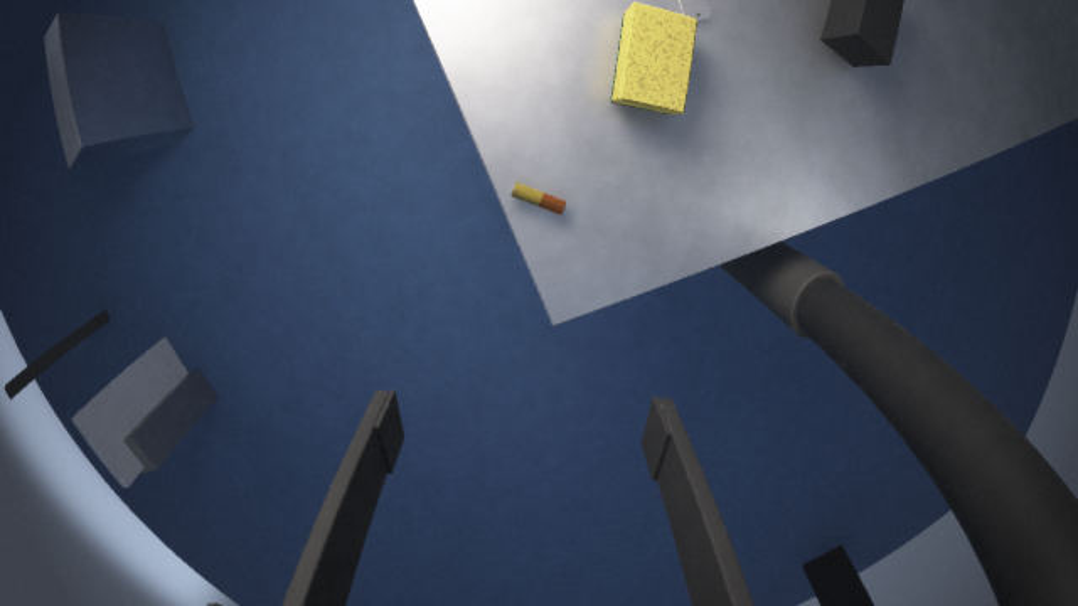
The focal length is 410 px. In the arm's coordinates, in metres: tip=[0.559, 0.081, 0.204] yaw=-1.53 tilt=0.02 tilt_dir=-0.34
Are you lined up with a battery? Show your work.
Battery: at (538, 199)
Spot straight below the gripper: (527, 203)
Error right in the image ≈ 0.009 m
Error up in the image ≈ 0.007 m
Image right, in the arm's axes = (cos(yaw), sin(yaw)) = (cos(-1.53), sin(-1.53)) = (0.041, -0.999)
Image up, in the arm's axes = (-sin(yaw), cos(yaw)) = (0.999, 0.041)
Move = error right × image right + error up × image up = 0.009 × (0.041, -0.999) + 0.007 × (0.999, 0.041) = (0.007, -0.009) m
New position = tip + move = (0.559, 0.081) + (0.007, -0.009) = (0.566, 0.072) m
Length of the move = √(0.007² + (-0.009)²) = 0.011 m
Lined up (within 0.02 m)? 0.011 < 0.02, so yes
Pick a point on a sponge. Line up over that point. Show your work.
Sponge: at (654, 59)
Spot straight below the gripper: (527, 203)
Error right in the image ≈ 0.101 m
Error up in the image ≈ 0.139 m
Image right, in the arm's axes = (cos(yaw), sin(yaw)) = (cos(-1.53), sin(-1.53)) = (0.041, -0.999)
Image up, in the arm's axes = (-sin(yaw), cos(yaw)) = (0.999, 0.041)
Move = error right × image right + error up × image up = 0.101 × (0.041, -0.999) + 0.139 × (0.999, 0.041) = (0.143, -0.095) m
New position = tip + move = (0.559, 0.081) + (0.143, -0.095) = (0.702, -0.014) m
Length of the move = √(0.143² + (-0.095)²) = 0.172 m
Lined up before the move (within 0.02 m)? 0.172 ≥ 0.02, so no
